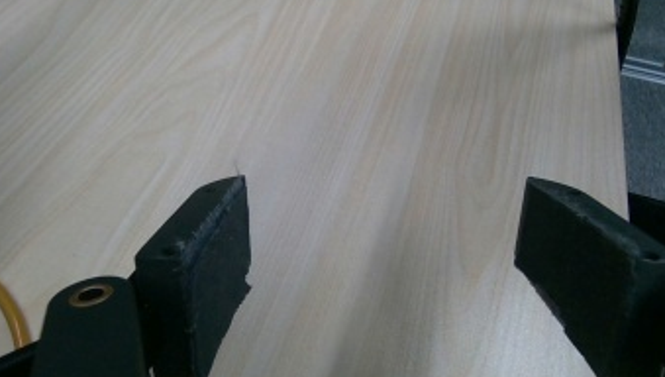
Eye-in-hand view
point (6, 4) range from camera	297 mm
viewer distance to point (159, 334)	73 mm
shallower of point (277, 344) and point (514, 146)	point (277, 344)
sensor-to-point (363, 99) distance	245 mm
